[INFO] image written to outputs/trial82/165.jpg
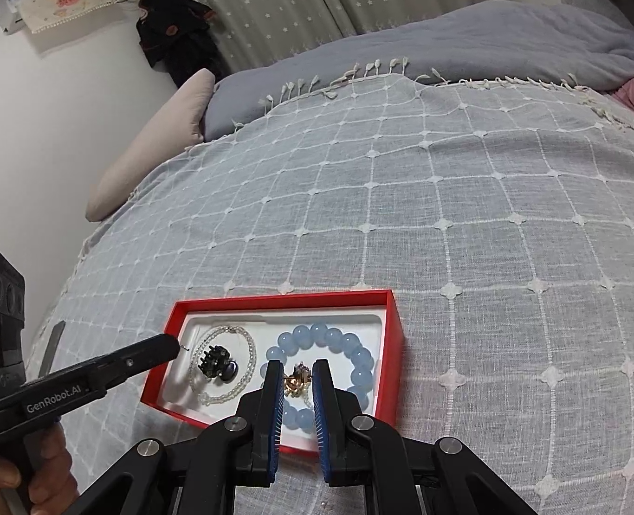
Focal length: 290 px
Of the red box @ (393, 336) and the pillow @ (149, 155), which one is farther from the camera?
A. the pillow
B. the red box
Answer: A
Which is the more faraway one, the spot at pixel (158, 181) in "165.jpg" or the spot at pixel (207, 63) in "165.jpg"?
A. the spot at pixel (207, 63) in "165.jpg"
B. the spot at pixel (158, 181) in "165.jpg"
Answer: A
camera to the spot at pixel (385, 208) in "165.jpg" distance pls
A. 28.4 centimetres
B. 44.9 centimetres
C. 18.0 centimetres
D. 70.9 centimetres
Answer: A
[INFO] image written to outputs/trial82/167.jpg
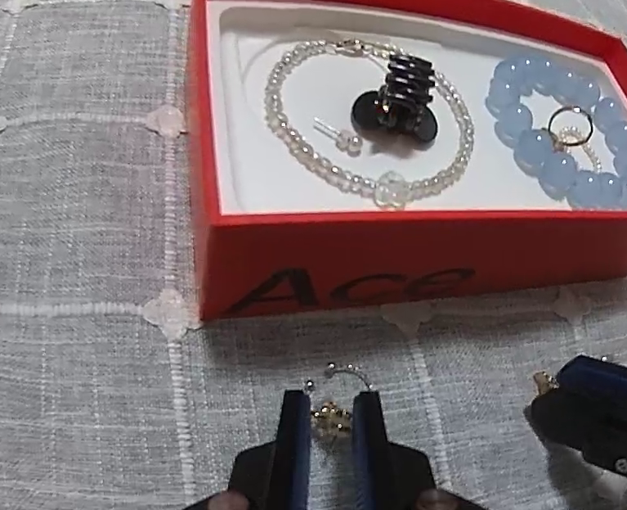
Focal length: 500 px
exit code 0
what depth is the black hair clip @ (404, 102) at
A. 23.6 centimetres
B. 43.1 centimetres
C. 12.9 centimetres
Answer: C
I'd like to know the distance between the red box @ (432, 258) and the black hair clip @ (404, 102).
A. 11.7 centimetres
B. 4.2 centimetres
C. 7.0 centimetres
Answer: B
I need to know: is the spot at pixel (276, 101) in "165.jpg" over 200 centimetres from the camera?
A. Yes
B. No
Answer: B
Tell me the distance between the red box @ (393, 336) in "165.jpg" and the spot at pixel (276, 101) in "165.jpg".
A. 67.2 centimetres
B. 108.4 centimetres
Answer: A
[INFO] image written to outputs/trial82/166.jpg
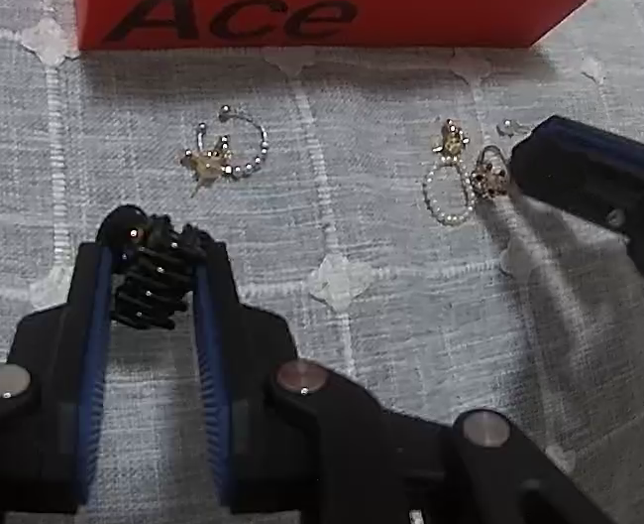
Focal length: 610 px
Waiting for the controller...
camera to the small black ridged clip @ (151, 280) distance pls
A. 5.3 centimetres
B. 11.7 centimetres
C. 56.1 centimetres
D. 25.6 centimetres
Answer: B
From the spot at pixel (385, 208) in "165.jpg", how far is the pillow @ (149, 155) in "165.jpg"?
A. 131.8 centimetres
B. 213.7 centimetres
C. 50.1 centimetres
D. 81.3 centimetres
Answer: D
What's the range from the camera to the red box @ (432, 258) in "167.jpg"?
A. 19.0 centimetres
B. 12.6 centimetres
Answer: B
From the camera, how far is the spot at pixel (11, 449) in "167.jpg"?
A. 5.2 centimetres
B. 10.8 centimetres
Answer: B
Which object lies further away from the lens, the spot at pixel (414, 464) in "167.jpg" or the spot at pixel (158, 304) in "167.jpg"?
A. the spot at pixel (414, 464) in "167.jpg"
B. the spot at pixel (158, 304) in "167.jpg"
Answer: B
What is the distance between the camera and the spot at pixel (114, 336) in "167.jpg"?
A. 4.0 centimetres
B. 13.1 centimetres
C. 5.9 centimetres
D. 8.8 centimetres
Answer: B
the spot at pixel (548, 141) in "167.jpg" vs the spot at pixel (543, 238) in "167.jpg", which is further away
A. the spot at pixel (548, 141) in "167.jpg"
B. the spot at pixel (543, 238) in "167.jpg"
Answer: A
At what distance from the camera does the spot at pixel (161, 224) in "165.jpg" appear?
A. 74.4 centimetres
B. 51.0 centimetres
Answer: B
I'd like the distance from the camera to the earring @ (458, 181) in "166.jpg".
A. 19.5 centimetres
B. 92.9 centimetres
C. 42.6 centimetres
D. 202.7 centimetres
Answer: A
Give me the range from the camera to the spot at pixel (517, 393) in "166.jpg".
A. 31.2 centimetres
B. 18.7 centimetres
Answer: B
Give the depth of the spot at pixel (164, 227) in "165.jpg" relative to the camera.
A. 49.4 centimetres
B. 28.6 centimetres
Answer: A
